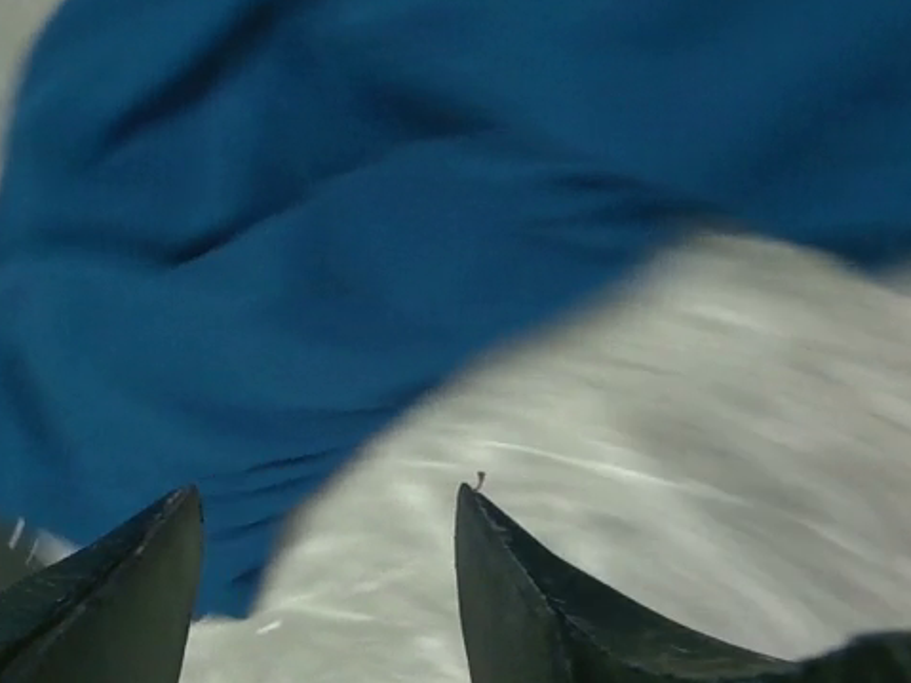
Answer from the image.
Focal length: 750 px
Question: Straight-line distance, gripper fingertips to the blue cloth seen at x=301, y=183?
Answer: About 162 mm.

